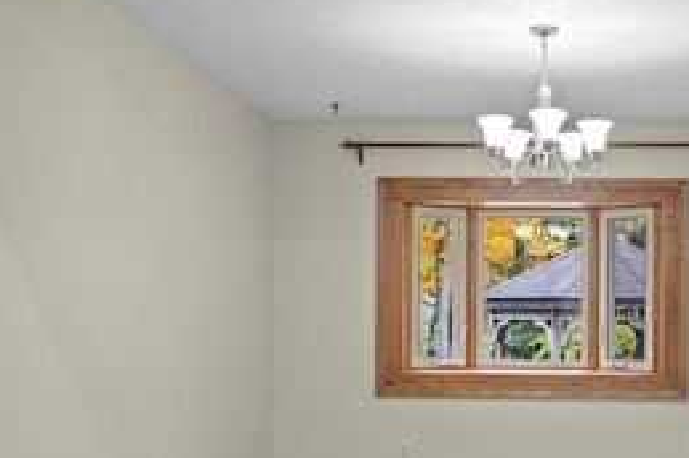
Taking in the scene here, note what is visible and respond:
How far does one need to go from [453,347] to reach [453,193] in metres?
1.07

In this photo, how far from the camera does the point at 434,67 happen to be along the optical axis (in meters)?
4.90

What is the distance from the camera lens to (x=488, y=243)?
6744mm

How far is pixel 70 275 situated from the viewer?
384 cm

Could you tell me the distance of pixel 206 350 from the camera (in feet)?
17.4

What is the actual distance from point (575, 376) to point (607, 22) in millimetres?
2909

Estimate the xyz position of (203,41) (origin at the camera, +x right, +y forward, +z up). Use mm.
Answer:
(-606, 4689, 827)

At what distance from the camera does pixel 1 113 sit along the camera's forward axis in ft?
11.2

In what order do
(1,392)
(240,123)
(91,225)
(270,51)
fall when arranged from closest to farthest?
(1,392) < (91,225) < (270,51) < (240,123)

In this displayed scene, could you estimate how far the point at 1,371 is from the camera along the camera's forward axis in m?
3.35

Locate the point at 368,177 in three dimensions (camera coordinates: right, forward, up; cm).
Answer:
(17, 656, 33)

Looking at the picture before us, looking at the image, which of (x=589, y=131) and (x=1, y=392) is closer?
(x=1, y=392)

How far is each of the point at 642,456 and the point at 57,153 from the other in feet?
13.5

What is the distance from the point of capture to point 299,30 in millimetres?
4395

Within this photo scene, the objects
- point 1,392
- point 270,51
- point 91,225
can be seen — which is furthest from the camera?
point 270,51

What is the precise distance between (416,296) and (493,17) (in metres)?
2.98

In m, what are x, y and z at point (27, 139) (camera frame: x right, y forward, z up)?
(-1.04, 3.58, 0.29)

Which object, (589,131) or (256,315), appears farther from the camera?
(256,315)

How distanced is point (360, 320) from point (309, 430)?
79cm

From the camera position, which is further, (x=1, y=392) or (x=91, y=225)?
(x=91, y=225)

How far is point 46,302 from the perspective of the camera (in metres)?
3.66

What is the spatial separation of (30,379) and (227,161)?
2388 millimetres

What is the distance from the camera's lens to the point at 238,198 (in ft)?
19.4
